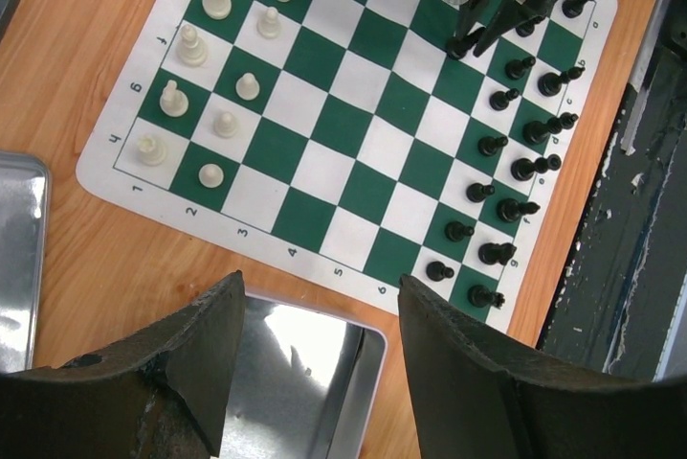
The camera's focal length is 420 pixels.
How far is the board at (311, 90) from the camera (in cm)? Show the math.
True span ~ 33.6 cm
Endpoints: (141, 32), (556, 175)
Span in the image = sqrt((556 - 141)**2 + (175 - 32)**2) = 439 px
Distance from the camera = focal length * true span / span in the image = 420 * 33.6 / 439 = 32.1 cm
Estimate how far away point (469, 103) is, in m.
0.328
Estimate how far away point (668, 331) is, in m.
0.369
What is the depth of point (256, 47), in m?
0.291
